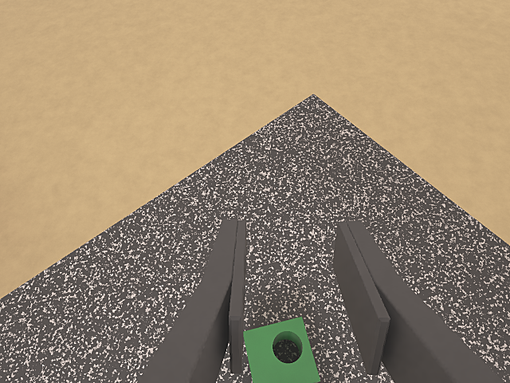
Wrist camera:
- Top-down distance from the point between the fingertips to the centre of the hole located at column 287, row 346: 13 mm
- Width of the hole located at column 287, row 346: 29 mm
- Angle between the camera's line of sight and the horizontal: 59 deg
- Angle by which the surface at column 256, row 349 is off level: 0 deg
